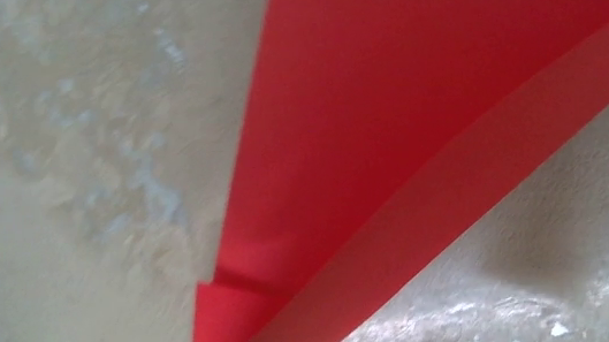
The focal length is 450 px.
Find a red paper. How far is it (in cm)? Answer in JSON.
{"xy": [431, 62], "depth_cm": 9.9}
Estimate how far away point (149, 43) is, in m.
0.118
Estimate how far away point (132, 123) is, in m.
0.128
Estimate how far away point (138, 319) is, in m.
0.154
